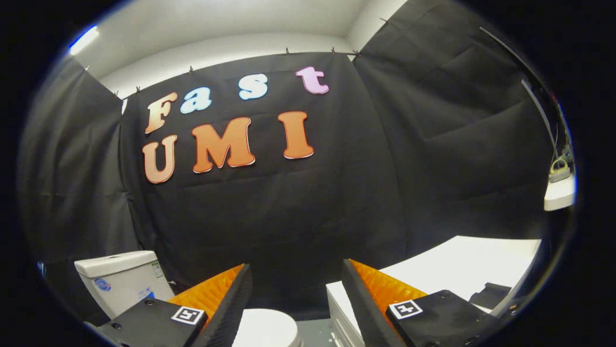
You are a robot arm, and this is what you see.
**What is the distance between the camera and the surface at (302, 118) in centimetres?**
128 cm

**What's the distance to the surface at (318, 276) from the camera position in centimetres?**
110 cm

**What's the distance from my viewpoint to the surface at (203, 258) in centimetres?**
104 cm

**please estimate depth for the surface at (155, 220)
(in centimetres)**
106 cm

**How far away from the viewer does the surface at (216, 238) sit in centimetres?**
108 cm

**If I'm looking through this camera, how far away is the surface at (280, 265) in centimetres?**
109 cm

